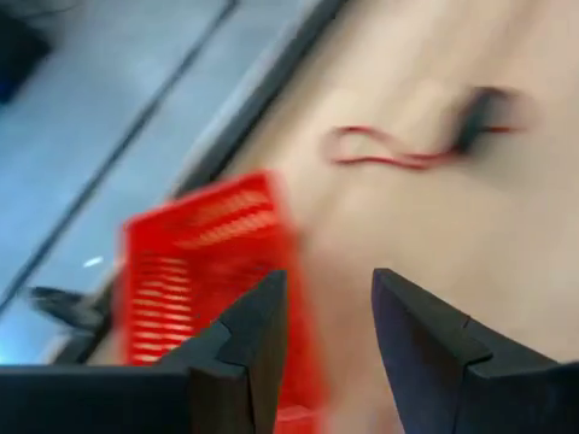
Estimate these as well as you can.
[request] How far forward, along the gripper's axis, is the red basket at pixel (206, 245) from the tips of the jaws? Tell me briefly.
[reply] About 6.5 in, forward only.
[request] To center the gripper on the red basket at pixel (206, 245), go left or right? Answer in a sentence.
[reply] It's left for the red basket at pixel (206, 245).
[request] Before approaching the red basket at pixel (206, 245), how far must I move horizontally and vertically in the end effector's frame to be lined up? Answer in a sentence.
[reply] Shift 3.1 in left and 2.3 in down.
